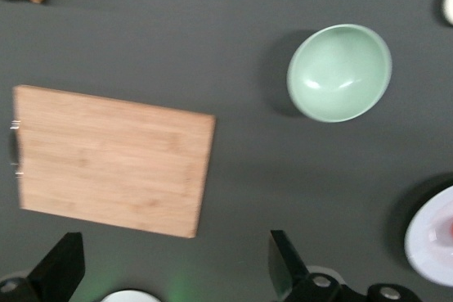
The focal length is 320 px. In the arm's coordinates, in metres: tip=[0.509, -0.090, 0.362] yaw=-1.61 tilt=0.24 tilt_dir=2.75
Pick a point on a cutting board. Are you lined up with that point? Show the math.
Cutting board: at (111, 161)
Spot straight below the gripper: (209, 100)
Error right in the picture ~ -0.170 m
Error up in the picture ~ -0.106 m
Picture right, in the arm's axes = (cos(yaw), sin(yaw)) = (cos(-1.61), sin(-1.61)) = (-0.039, -0.999)
Picture up, in the arm's axes = (-sin(yaw), cos(yaw)) = (0.999, -0.039)
Move = error right * picture right + error up * picture up = -0.170 * (-0.039, -0.999) + (-0.106) * (0.999, -0.039) = (-0.099, 0.174) m
New position = tip + move = (0.509, -0.090) + (-0.099, 0.174) = (0.410, 0.084) m
Distance to move = sqrt((-0.099)**2 + 0.174**2) = 0.200 m
Lined up (within 0.02 m)? 0.200 >= 0.02, so no
